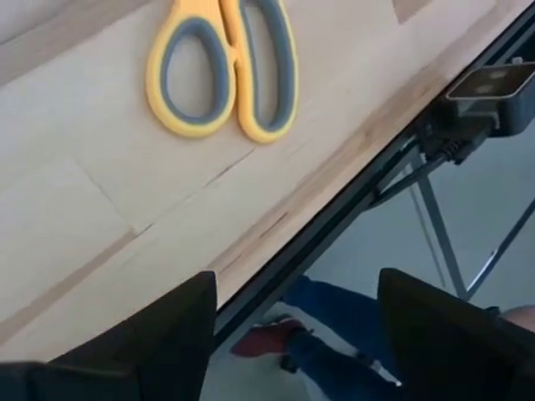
How far laterally do the gripper fingers have to travel to be aligned with the yellow-handled scissors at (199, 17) (mm)? Reply in plain English.
=> 37 millimeters to the left or so.
Tell me the up/down offset of the yellow-handled scissors relative to the end effector's line of sight in the wrist image. Use mm. Reply in plain English.
=> Looks like 81 millimeters up.
Find the distance between the yellow-handled scissors and the camera. Use mm. Reply in plain English.
=> Roughly 167 millimeters from the viewpoint.
